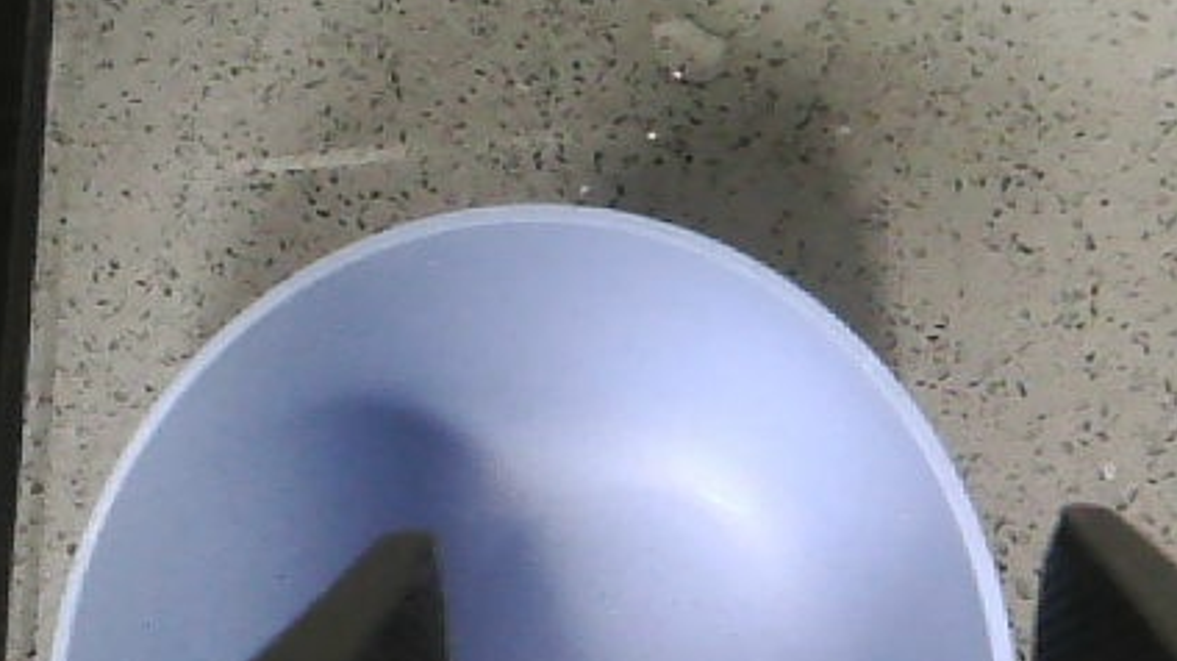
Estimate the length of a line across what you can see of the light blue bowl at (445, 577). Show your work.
True size ≈ 14.6 cm
Edges: (73, 577), (995, 577)
Size in the image = 995 - 73 = 922 px
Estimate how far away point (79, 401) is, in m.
0.301
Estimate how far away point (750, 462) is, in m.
0.253
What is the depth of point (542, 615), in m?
0.269
